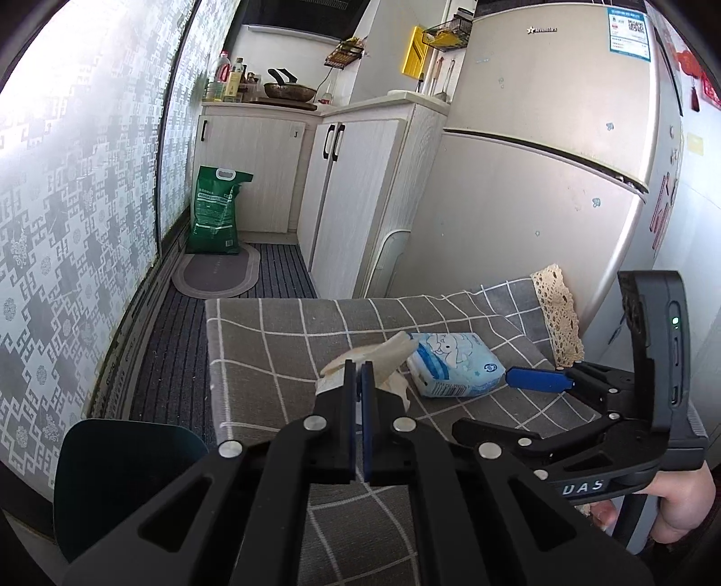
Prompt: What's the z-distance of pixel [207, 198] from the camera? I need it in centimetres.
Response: 107.4 centimetres

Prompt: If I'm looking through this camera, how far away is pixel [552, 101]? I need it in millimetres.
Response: 226 millimetres

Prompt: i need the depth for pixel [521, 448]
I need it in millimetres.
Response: 97 millimetres

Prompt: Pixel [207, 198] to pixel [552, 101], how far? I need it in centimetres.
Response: 128.6 centimetres

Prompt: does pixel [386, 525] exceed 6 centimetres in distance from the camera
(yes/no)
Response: yes

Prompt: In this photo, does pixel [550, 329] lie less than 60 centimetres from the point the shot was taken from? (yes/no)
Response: yes

